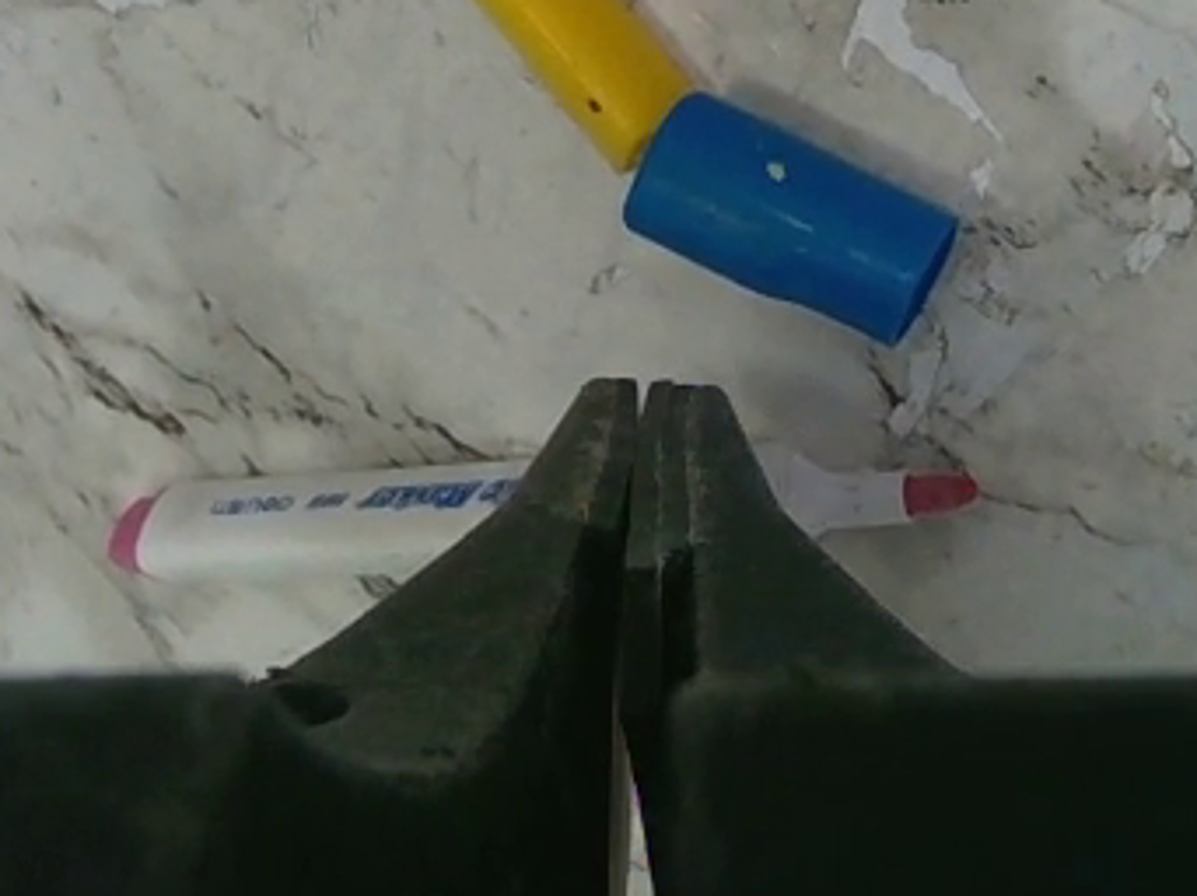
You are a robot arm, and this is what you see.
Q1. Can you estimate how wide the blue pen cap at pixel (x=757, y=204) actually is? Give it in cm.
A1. 1.5 cm

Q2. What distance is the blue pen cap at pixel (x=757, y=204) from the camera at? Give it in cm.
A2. 15.0 cm

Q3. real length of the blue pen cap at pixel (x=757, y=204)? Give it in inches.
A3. 1.2 in

